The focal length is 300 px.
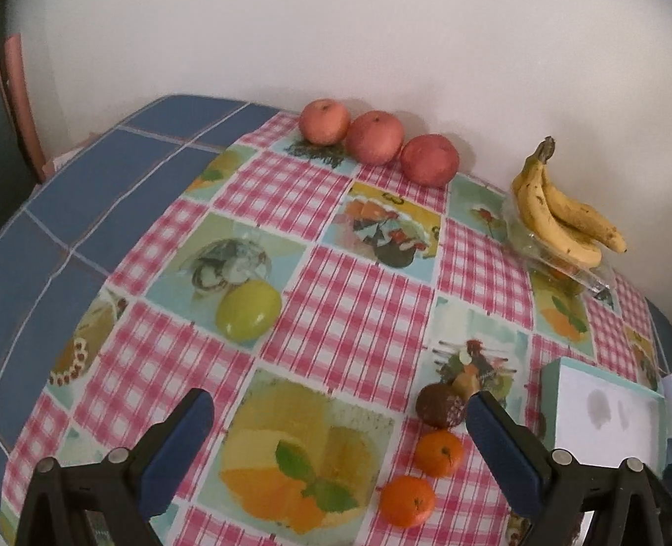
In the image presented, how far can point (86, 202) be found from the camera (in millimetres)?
272

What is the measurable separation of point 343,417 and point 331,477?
4.4 centimetres

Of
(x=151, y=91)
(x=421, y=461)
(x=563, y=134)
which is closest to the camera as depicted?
(x=421, y=461)

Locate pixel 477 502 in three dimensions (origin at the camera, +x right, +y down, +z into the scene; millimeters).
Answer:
(110, 173, 164)

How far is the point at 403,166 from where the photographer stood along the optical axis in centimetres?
36.3

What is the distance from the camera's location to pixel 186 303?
225mm

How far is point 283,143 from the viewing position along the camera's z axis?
14.74 inches

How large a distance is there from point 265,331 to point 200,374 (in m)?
0.059

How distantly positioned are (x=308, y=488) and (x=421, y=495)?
74mm

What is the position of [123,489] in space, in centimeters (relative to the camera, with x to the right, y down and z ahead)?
(-5.1, 4.9, 4.4)

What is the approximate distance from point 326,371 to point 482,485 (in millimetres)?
157

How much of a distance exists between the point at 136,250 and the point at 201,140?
0.202 m

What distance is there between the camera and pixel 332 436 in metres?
0.186

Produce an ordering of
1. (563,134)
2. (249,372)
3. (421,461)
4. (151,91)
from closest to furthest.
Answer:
1. (421,461)
2. (249,372)
3. (563,134)
4. (151,91)

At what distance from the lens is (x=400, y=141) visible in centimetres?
35.2

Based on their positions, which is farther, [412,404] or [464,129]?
[464,129]

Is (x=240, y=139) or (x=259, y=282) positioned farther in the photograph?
(x=240, y=139)

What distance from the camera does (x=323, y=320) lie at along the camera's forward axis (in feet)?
0.780

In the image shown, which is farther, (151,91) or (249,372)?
(151,91)

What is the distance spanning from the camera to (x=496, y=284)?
0.941 feet

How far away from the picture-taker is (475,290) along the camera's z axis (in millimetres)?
277

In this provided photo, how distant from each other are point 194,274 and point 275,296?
3.37 inches

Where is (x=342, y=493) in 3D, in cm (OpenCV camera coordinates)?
(0.4, 14.5, 16.2)
